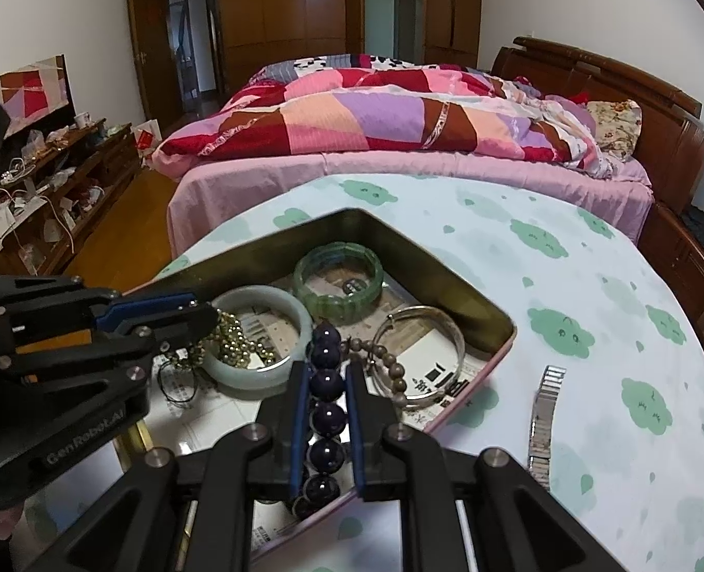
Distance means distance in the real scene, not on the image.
Input: How far would I have to move to get from the point at x=174, y=515 to the point at x=413, y=478 in a straight line?
Output: 2.3 inches.
Input: I need the actual distance from the point at x=318, y=195 to the point at x=546, y=335, not the on-screen one.
Output: 9.7 inches.
Input: Say how far the point at x=473, y=267 is from the point at x=283, y=469.
Output: 9.1 inches.
Input: For the point at x=283, y=469 and the point at x=274, y=213, whose distance to the camera is larger?
Output: The point at x=274, y=213.
Input: From this vantage point, how far off is the point at x=318, y=195?
Output: 12.2 inches.
Input: Do you think the point at x=174, y=515 or the point at x=546, y=335 is closer to the camera?
Output: The point at x=174, y=515.
Input: distance camera the point at x=473, y=267
Output: 10.1 inches.
Input: i need the depth for the point at x=413, y=478
Output: 2.4 inches.
